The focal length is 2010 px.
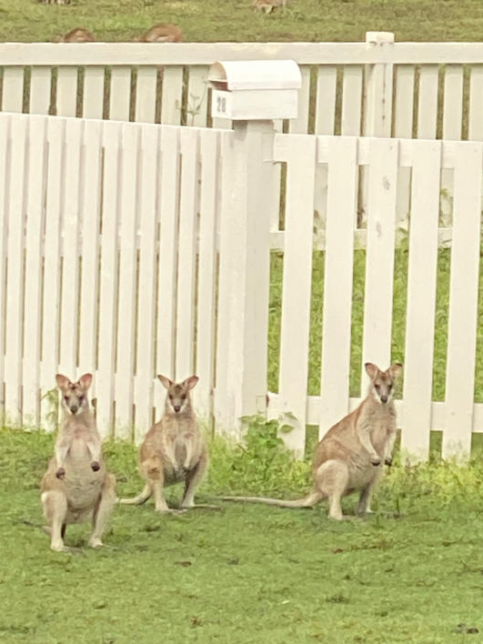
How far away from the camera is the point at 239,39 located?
24.5 m

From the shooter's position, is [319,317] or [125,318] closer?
[125,318]

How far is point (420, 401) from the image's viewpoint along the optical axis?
8.21 metres

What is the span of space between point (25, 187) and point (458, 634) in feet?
13.3

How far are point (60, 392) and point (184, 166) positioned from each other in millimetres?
1464

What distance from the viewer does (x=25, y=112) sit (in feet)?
42.3

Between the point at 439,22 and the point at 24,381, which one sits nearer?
the point at 24,381

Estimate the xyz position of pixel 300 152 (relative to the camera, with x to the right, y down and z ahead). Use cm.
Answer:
(25, -71, 839)

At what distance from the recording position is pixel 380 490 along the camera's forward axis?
807 cm

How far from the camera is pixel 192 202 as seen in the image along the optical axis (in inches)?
341

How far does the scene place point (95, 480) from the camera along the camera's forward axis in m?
7.10

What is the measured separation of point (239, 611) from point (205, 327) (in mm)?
2462

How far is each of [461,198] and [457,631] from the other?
2528 mm

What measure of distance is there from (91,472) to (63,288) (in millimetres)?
2230

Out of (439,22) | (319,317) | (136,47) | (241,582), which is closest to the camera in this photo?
(241,582)

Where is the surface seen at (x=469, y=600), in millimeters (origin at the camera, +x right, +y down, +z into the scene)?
(731, 892, 6441)

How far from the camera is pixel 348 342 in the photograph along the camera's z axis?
832cm

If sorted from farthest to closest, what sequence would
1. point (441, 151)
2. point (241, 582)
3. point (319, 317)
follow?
1. point (319, 317)
2. point (441, 151)
3. point (241, 582)

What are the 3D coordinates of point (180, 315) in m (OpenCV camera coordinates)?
(-0.26, -0.03, 8.73)

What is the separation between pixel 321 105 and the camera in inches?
516

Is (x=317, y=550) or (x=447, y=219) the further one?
(x=447, y=219)

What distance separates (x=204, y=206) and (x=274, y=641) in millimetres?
3039

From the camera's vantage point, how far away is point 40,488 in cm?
802
